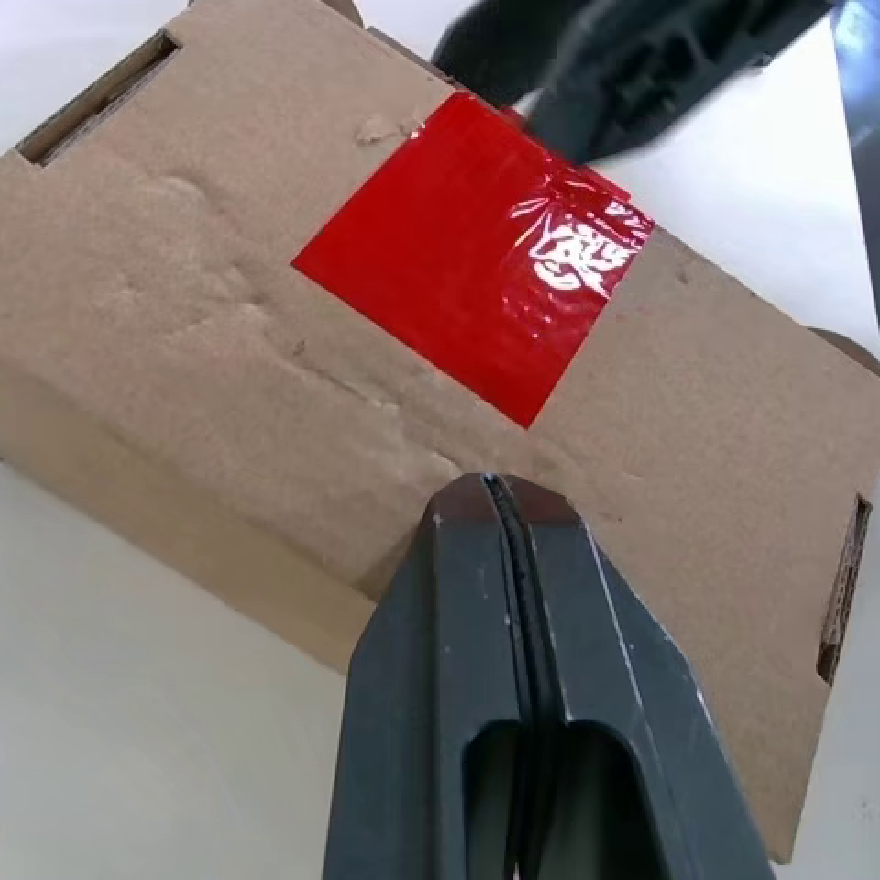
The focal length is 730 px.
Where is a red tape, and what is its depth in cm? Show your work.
Position in the image: (470, 248)
Opposite edges: (377, 172), (593, 323)
Size in pixels = √((593 - 377)² + (323 - 172)²) = 264 px
Real size ≈ 4.3 cm
Depth = focal length × real size / size in pixels = 730 × 4.3 / 264 = 11.9 cm
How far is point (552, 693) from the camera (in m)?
0.06
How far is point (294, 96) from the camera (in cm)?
11.9
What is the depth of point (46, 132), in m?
0.11
